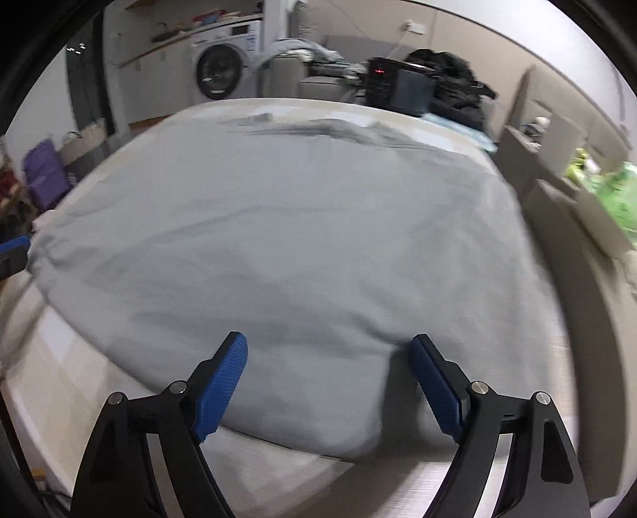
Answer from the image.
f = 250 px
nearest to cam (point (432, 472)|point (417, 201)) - Point (432, 472)
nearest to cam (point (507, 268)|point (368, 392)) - Point (368, 392)
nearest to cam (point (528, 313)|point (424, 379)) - Point (424, 379)
